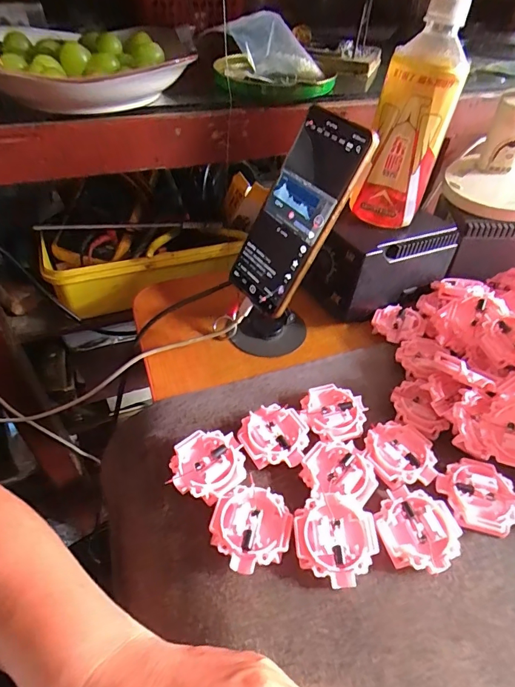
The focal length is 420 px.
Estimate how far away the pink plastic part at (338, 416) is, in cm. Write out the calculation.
Edge pixels: (301, 409), (367, 409)
True size across the line of sight: about 5.6 cm
Size in the image = 367 - 301 = 66 px
Distance = focal length * true size / size in the image = 420 * 5.6 / 66 = 35.6 cm
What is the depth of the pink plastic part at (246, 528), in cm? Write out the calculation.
Edge pixels: (252, 482), (251, 574)
True size across the line of sight: about 6.2 cm
Size in the image = sqrt((252 - 251)^2 + (574 - 482)^2) = 92 px
Distance = focal length * true size / size in the image = 420 * 6.2 / 92 = 28.3 cm
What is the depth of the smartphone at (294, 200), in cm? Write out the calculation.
Edge pixels: (346, 120), (254, 307)
True size across the line of sight: about 17.8 cm
Size in the image = sqrt((346 - 254)^2 + (307 - 120)^2) = 208 px
Distance = focal length * true size / size in the image = 420 * 17.8 / 208 = 35.9 cm
